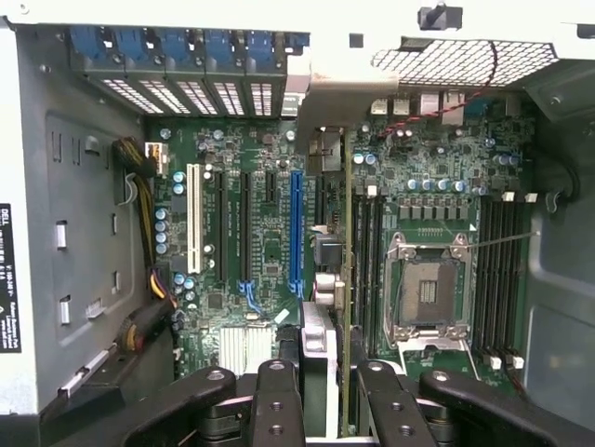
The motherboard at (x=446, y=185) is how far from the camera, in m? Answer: approx. 0.309 m
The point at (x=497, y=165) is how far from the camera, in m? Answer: approx. 0.314 m
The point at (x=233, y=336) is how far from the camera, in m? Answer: approx. 0.306 m
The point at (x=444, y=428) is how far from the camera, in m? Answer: approx. 0.094 m
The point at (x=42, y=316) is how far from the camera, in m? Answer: approx. 0.164 m
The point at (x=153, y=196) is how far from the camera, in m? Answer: approx. 0.295 m
